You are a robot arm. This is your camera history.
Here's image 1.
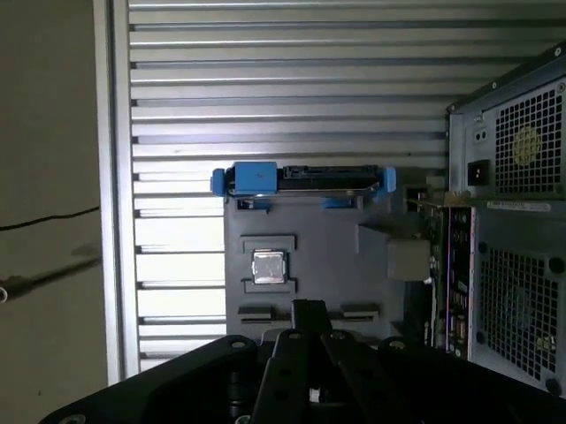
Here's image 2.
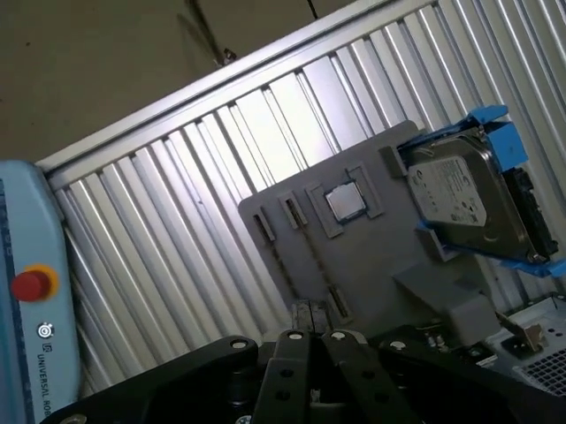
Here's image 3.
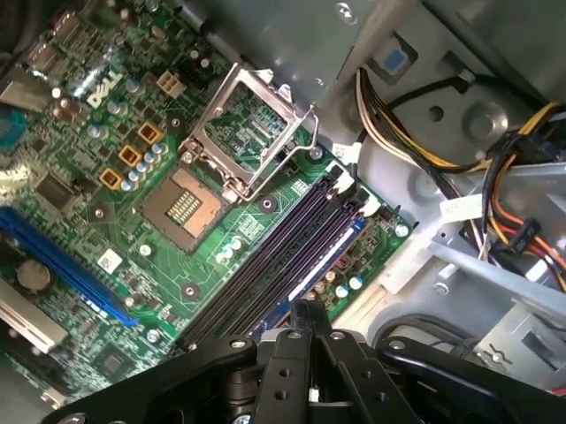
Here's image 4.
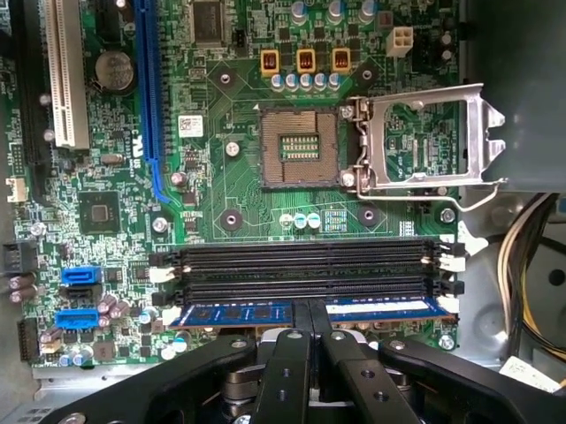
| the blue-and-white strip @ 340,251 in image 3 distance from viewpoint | 194 mm. |
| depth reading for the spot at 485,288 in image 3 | 236 mm. |
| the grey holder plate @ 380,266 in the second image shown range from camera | 372 mm. |
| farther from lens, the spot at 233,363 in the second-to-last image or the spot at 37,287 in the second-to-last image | The spot at 37,287 in the second-to-last image. |
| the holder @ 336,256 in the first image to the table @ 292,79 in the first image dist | 194 mm. |
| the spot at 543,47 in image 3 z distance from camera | 177 mm. |
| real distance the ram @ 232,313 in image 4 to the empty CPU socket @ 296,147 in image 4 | 93 mm. |
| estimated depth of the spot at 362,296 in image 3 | 235 mm. |
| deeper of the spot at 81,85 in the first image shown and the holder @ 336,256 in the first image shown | The spot at 81,85 in the first image shown. |
